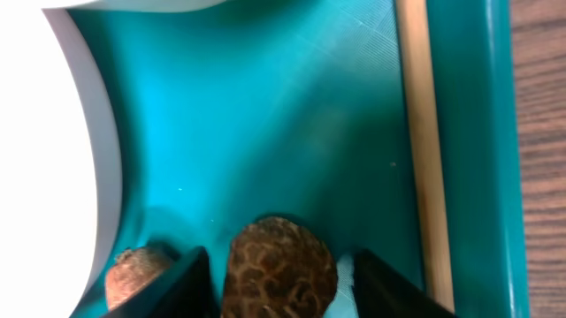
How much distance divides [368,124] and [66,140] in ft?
0.383

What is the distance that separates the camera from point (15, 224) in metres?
0.135

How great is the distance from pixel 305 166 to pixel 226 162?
0.095 ft

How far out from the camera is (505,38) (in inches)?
2.53

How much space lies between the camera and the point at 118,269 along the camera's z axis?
0.332 ft

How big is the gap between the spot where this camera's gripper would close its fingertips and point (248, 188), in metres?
0.028

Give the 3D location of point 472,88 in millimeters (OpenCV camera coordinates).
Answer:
(48, -17, 72)

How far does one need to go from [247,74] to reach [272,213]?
0.049m

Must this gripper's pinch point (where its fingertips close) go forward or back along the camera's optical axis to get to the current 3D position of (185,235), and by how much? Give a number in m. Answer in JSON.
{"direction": "forward", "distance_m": 0.021}

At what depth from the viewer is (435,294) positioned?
3.52 inches

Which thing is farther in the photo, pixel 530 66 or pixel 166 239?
pixel 166 239

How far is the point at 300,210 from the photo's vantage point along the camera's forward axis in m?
0.100

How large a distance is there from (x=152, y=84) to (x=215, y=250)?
6.8 cm

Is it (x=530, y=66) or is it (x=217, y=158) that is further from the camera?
(x=217, y=158)

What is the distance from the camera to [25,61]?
0.367 feet

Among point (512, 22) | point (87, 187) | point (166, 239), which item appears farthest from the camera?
point (166, 239)

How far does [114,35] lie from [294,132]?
0.078 m

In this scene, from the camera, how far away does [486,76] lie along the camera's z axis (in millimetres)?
67

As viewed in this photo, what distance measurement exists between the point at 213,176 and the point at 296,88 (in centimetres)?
4.4

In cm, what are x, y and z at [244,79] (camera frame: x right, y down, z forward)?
(-1.2, -2.6, 9.7)

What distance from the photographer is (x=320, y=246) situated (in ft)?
0.301

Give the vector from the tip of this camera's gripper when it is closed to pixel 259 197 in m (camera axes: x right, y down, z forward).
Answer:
(-0.007, -0.021, 0.009)

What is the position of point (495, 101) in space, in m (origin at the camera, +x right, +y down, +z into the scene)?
(0.051, -0.013, 0.067)

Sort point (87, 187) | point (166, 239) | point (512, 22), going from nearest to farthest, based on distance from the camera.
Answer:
point (512, 22), point (87, 187), point (166, 239)

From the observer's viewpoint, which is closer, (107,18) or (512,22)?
(512,22)

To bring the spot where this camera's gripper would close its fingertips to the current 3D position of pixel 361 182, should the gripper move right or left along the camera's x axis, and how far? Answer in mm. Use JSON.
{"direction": "right", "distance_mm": 26}

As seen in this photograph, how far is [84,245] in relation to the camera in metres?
0.110
